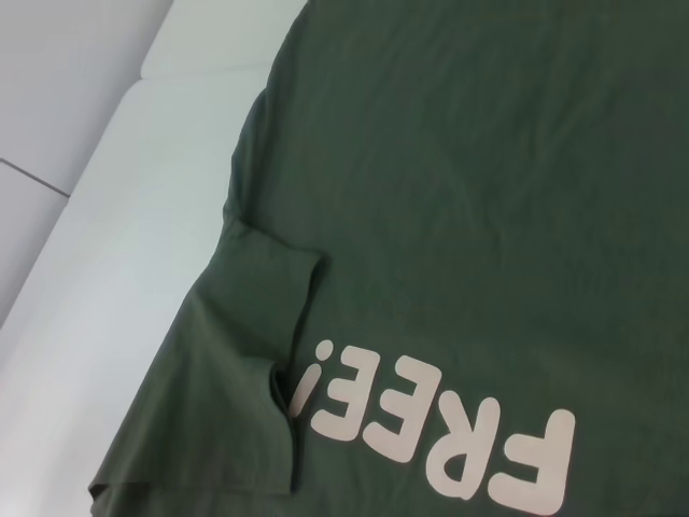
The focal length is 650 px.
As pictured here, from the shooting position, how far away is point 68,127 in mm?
768

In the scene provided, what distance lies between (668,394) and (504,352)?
0.253ft

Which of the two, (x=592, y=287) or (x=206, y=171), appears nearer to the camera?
(x=592, y=287)

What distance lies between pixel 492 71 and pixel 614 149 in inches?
4.28

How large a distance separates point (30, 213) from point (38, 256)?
5.0 cm

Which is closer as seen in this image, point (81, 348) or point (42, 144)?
point (81, 348)

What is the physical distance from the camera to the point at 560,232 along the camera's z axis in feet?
1.096

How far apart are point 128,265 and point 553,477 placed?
0.447 metres

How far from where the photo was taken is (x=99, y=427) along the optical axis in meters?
0.530

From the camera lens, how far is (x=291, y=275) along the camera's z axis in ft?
1.455

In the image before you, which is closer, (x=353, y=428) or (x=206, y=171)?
(x=353, y=428)

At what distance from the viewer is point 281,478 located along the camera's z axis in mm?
379

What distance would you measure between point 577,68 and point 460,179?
0.089 meters

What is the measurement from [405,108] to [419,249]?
0.384 feet

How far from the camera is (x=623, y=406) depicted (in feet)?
0.918

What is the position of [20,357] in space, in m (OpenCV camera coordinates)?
(-0.333, 0.096, 0.665)

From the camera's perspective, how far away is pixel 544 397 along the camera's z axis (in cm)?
30.3

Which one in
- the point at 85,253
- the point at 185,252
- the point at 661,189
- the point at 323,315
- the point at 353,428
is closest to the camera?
the point at 661,189

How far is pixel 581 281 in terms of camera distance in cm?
31.5

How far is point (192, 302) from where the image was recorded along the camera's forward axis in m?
0.476

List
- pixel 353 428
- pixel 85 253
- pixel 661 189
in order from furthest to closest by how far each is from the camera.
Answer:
pixel 85 253
pixel 353 428
pixel 661 189

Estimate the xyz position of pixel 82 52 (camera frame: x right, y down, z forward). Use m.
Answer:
(-0.313, -0.244, 0.767)

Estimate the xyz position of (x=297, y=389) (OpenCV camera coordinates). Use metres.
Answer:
(-0.033, 0.079, 0.402)
